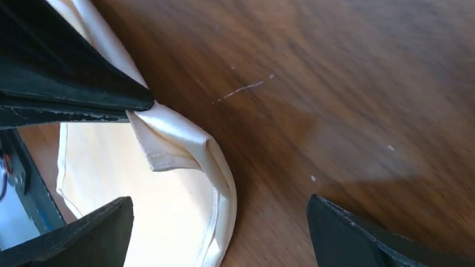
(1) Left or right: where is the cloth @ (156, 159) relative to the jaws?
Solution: left
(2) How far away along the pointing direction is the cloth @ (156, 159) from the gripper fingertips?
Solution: 0.011 m
